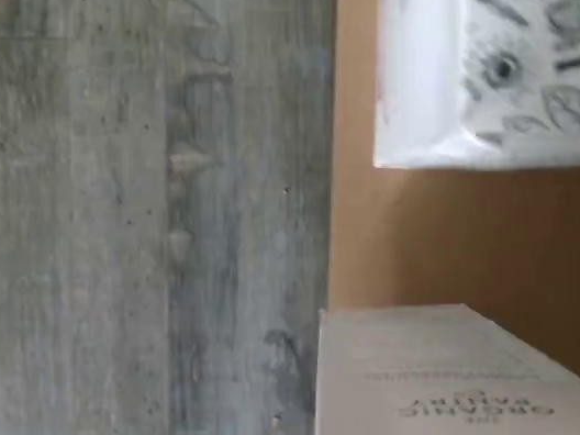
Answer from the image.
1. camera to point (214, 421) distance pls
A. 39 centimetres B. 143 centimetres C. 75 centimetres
A
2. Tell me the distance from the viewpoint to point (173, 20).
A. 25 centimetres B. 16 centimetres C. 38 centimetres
C
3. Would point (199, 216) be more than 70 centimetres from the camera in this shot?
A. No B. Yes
A
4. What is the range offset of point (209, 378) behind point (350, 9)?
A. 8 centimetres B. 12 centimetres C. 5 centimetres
A
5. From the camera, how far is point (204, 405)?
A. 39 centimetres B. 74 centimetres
A
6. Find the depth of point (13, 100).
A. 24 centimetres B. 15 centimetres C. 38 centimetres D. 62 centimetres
C
